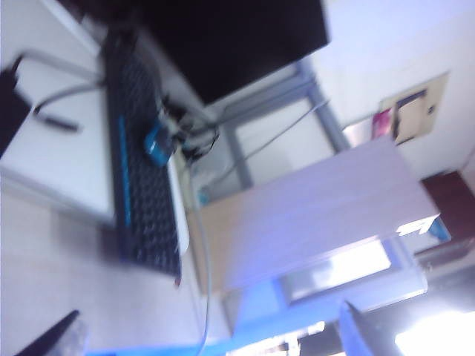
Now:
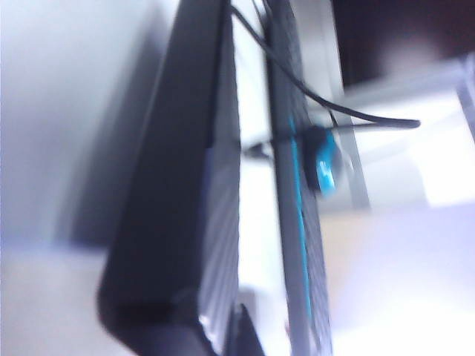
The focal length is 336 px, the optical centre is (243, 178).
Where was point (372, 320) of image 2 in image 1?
[250, 264]
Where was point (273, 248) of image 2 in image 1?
[99, 183]
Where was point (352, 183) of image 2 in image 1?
[240, 173]
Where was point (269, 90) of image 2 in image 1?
[103, 97]
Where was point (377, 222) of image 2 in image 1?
[247, 192]
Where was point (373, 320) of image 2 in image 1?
[251, 264]
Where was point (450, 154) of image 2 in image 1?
[307, 136]
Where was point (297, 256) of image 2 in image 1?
[119, 189]
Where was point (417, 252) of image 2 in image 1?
[276, 207]
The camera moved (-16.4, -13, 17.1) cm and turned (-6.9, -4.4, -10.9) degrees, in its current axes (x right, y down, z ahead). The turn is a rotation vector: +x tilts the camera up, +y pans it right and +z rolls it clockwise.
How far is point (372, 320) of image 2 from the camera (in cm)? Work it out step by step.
In image 1: (250, 264)
Lens distortion: small
Corrected for the turn = (250, 264) rotated by (6.9, 4.4, 10.9) degrees = (263, 225)
Disparity in x = 263 - 372 = -109 px
Pixels from centre = 263 - 243 = 20 px
Depth = (focal length × move right - pixels from centre × move ahead) / disparity = (336 × (-16.4) - 20 × 17.1) / (-109) = (-5510.4 - 342) / (-109) = -5852.4 / (-109) = 53.7 cm
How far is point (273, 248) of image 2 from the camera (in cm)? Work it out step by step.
In image 1: (99, 183)
Lens distortion: small
Corrected for the turn = (99, 183) rotated by (6.9, 4.4, 10.9) degrees = (133, 119)
Disparity in x = 133 - 273 = -140 px
Pixels from centre = 133 - 243 = -110 px
Depth = (focal length × move right - pixels from centre × move ahead) / disparity = (336 × (-16.4) - (-110) × 17.1) / (-140) = (-5510.4 - (-1881)) / (-140) = -3629.4 / (-140) = 25.9 cm
